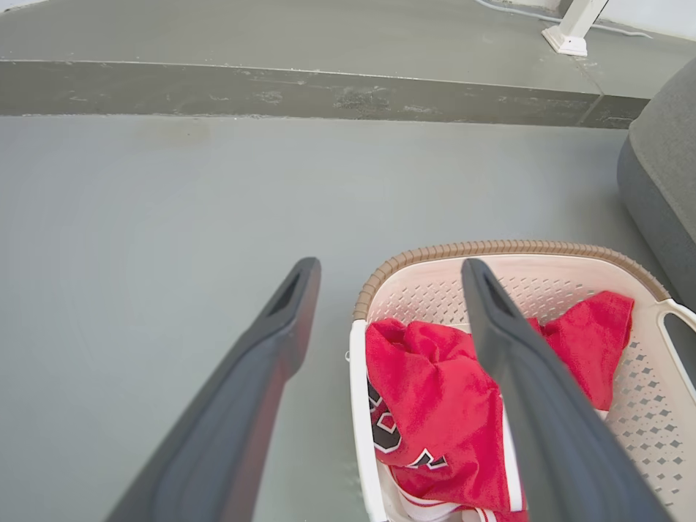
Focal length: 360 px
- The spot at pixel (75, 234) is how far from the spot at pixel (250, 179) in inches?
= 7.5
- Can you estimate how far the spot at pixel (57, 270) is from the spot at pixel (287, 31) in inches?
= 16.0
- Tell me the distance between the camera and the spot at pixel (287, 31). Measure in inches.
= 19.3
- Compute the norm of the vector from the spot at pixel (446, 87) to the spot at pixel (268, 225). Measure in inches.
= 12.7
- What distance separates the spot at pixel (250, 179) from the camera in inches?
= 17.7
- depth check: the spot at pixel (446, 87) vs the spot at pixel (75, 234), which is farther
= spot at pixel (446, 87)
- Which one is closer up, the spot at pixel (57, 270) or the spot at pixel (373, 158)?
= spot at pixel (57, 270)
